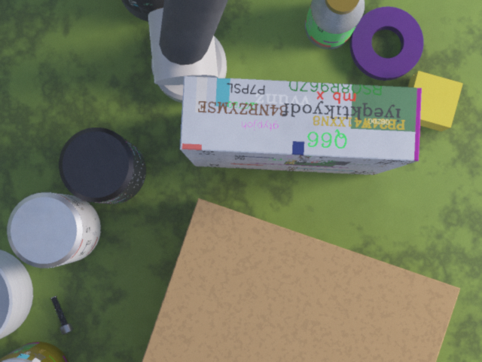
- Estimate the camera's range to the spot at pixel (213, 271). [m] Digits only.
= 0.903
- Estimate the camera's range to the can near (102, 167). [m] Digits only.
= 0.874
- Estimate the camera's range to the bolt near (62, 317). [m] Digits only.
= 0.981
